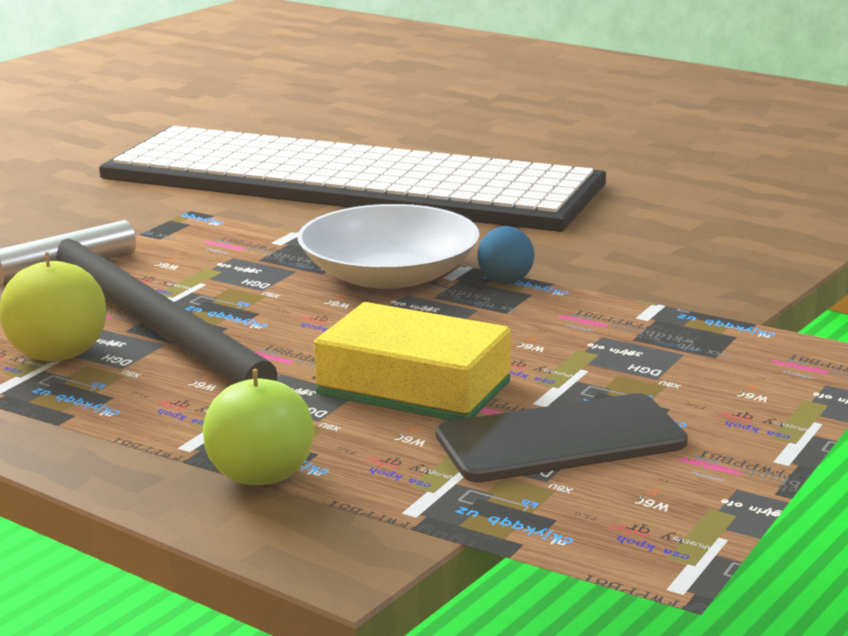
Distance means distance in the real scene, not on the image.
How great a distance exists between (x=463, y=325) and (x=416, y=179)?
372 millimetres

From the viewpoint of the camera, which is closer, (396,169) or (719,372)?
(719,372)

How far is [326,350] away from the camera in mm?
1040

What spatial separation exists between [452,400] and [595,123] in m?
0.669

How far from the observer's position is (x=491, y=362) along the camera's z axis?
3.391 ft

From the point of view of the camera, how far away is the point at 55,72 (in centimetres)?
183.2

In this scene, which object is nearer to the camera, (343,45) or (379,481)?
(379,481)

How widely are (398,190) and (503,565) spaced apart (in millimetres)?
1113

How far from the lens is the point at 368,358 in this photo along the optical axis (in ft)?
3.374

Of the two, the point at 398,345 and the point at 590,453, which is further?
the point at 398,345

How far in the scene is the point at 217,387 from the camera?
107.0 centimetres

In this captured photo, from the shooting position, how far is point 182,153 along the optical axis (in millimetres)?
1490

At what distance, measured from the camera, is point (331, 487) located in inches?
37.15

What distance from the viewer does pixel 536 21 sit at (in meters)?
3.958

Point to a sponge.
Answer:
(413,361)

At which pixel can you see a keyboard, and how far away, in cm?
(359,176), 141.8 cm

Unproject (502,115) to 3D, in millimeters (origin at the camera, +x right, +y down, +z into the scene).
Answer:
(79, -204, 1649)

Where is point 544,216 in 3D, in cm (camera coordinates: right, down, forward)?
(9.8, -8.2, 133.1)

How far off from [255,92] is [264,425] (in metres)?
0.886
